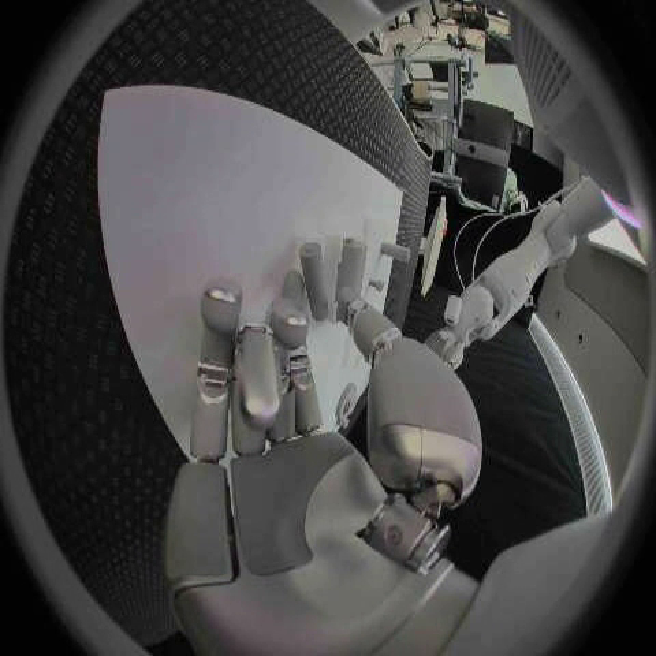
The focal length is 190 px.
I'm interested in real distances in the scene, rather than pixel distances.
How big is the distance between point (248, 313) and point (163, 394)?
65mm

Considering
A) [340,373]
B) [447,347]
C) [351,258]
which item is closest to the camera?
[351,258]

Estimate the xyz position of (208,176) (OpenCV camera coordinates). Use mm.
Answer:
(-55, -58, 67)

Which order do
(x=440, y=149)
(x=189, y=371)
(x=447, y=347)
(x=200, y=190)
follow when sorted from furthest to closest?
1. (x=440, y=149)
2. (x=447, y=347)
3. (x=189, y=371)
4. (x=200, y=190)

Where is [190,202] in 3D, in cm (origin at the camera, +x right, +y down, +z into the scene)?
(-6.2, -4.6, 6.5)

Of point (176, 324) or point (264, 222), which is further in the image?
point (264, 222)

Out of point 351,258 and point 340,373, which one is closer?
point 351,258

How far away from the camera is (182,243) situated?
69mm

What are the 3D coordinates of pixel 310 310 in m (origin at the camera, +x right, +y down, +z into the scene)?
(-0.010, -0.011, 0.155)

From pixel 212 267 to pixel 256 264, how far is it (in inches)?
1.10

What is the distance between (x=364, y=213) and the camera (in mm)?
193

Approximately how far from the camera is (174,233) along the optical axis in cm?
6.4

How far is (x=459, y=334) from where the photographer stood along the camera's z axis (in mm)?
373

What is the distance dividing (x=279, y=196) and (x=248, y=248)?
34 millimetres

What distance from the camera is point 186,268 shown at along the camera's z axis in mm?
74

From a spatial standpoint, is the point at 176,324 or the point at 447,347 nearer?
the point at 176,324

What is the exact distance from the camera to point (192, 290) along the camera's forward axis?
7.9 centimetres

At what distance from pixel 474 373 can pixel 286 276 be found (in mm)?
1591

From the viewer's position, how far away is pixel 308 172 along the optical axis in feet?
0.376

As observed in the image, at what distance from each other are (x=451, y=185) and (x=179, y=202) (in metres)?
1.285

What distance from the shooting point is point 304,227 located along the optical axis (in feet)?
0.421

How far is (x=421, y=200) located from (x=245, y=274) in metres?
0.547

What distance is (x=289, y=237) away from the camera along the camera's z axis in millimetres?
120
